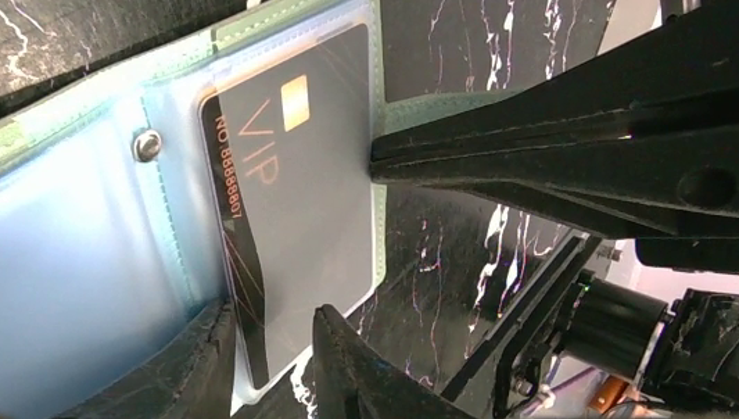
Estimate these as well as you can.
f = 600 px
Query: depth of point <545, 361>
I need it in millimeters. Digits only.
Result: 440
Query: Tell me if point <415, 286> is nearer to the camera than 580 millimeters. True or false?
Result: true
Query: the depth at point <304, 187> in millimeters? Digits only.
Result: 149
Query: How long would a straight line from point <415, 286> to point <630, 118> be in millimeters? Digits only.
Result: 126
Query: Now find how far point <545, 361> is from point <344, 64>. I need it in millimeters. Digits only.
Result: 348
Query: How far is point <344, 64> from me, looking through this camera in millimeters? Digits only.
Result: 150
